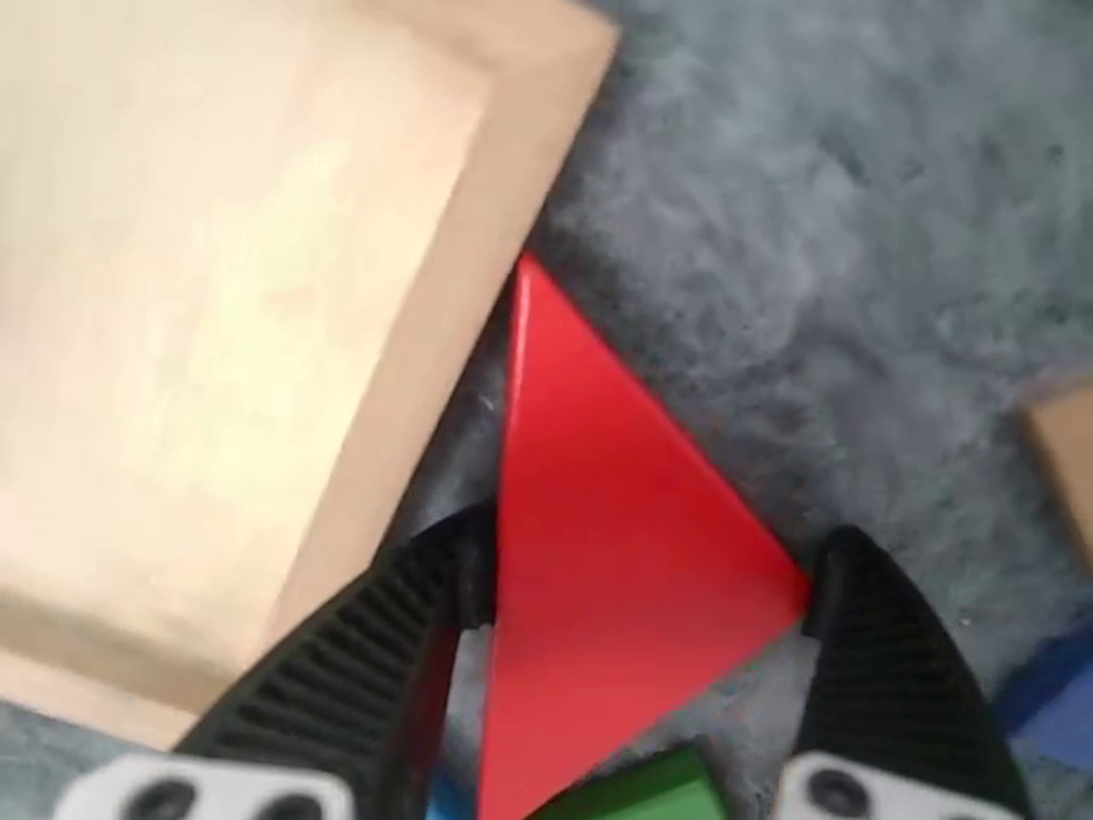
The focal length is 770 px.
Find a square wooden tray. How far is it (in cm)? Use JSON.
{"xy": [270, 200], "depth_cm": 9.9}
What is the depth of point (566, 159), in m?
0.097
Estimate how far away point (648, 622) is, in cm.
11.4
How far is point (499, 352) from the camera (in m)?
0.107
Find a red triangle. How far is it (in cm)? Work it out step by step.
Position in the image: (642, 581)
Opposite edges: (499, 538), (788, 557)
Apparent span = √((788 - 499)² + (557 - 538)²) = 290 px
True span ≈ 4.2 cm
Depth = focal length × true span / apparent span = 770 × 4.2 / 290 = 11.2 cm
